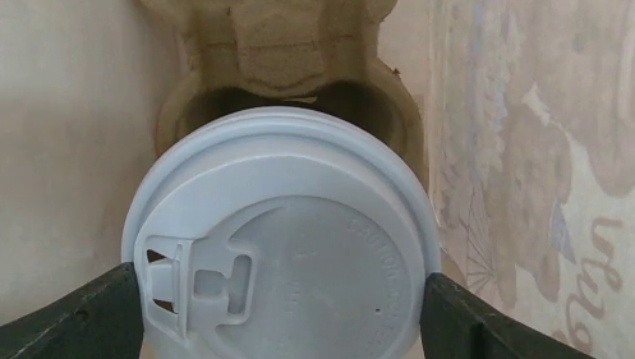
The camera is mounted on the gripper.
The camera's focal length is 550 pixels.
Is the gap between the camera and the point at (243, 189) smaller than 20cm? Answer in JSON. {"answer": true}
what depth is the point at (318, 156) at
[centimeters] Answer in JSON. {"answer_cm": 12.5}
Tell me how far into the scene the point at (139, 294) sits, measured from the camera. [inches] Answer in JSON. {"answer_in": 5.4}
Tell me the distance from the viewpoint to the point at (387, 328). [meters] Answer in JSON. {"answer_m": 0.134}
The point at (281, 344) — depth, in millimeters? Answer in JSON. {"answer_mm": 136}
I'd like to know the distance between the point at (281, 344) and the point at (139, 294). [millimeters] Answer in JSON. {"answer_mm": 39}
